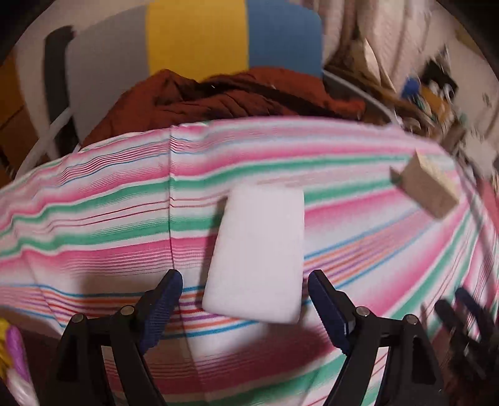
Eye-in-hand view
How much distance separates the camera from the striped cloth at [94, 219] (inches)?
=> That's 5.5 in.
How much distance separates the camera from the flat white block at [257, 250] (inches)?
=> That's 4.6 in.
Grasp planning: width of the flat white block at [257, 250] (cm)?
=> About 5.7 cm across.
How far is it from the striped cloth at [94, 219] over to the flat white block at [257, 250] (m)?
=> Close to 0.152 m.
